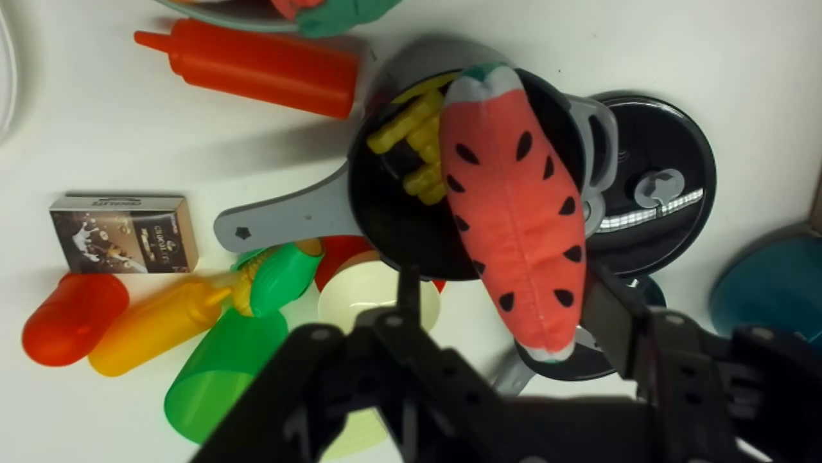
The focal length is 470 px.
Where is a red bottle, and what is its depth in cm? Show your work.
Location: (263, 68)
Endpoints: (134, 36), (356, 87)
Size in pixels = sqrt((356 - 134)^2 + (87 - 36)^2) = 228 px
Real size ≈ 11.4 cm
Distance from the camera = focal length * real size / size in pixels = 470 * 11.4 / 228 = 23.5 cm
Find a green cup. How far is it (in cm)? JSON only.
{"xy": [212, 392], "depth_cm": 33.8}
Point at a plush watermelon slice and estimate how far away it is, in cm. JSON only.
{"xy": [514, 212], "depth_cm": 15.9}
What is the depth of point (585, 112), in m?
0.22
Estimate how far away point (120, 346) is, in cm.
32.1
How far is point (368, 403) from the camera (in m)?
0.12
